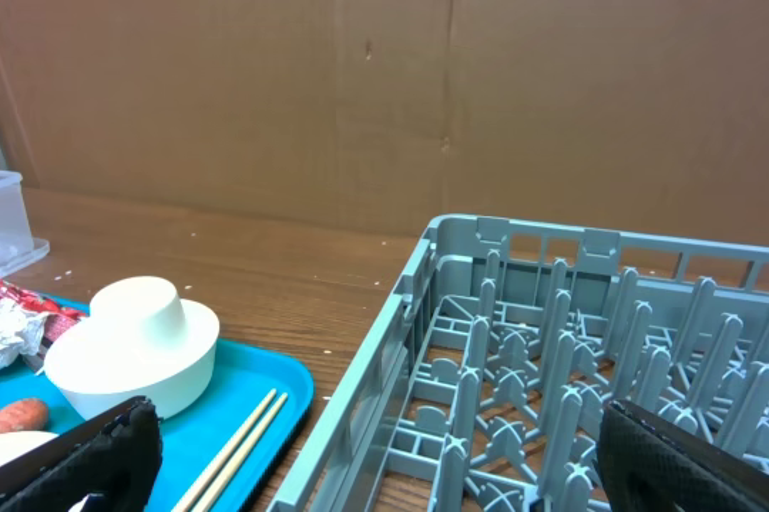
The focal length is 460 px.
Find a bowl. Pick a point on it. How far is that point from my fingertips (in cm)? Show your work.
Where the fingertips would meet: at (376, 423), depth ≈ 9.5 cm
Bowl: at (140, 349), depth ≈ 32.2 cm
Forward = object depth - fingertip depth = 32.2 - 9.5 = 22.7 cm
Right of the fingertips ≈ -16.6 cm
Down from the fingertips ≈ 3.2 cm
Distance = √(forward² + right² + down²) = √(22.7² + (-16.6)² + 3.2²) = 28.3 cm
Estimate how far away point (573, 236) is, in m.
0.400
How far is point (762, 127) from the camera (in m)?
0.470
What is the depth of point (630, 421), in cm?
8.4
